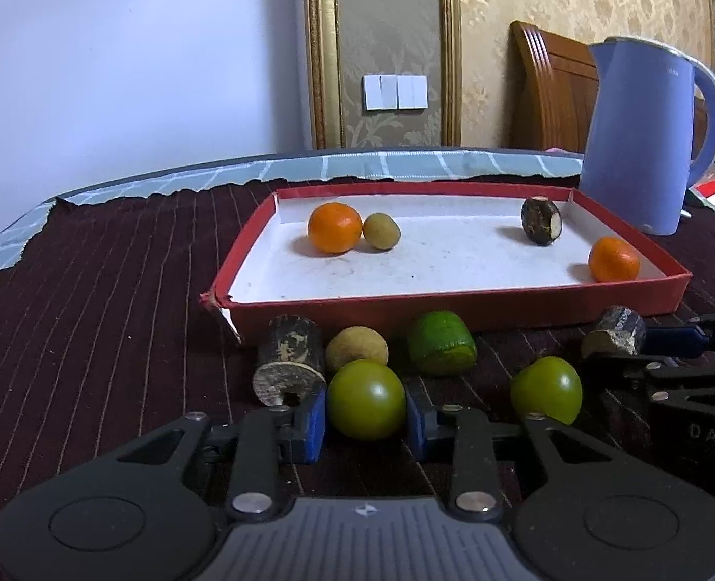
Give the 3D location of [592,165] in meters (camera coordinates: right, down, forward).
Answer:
(0.286, -0.155, 0.386)

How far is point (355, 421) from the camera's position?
13.5 cm

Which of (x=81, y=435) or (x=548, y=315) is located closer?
(x=81, y=435)

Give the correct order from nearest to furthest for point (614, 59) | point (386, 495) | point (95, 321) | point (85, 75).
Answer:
1. point (386, 495)
2. point (95, 321)
3. point (614, 59)
4. point (85, 75)

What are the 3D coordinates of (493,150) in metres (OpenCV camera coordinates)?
(0.245, -0.254, 0.629)

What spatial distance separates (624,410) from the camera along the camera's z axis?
154mm

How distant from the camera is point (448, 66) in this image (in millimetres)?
856

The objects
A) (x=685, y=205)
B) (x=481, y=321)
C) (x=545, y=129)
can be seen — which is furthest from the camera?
(x=545, y=129)

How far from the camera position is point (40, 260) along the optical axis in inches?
13.29

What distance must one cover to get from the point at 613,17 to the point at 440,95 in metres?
0.982

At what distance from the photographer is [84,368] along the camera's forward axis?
194 mm

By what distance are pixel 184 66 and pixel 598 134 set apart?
878mm

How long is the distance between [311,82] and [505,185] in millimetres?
616

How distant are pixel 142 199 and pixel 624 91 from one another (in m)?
0.636

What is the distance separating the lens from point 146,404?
17.3 centimetres

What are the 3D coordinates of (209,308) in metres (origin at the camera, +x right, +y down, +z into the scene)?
(-0.077, 0.009, 0.188)

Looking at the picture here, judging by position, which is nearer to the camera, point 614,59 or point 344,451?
point 344,451

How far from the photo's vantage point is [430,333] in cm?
18.1

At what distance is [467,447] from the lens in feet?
0.265

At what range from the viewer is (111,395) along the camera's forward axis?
17.7cm

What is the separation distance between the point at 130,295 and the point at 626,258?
1.248ft

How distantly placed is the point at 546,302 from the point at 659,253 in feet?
0.470

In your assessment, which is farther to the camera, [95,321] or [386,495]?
[95,321]
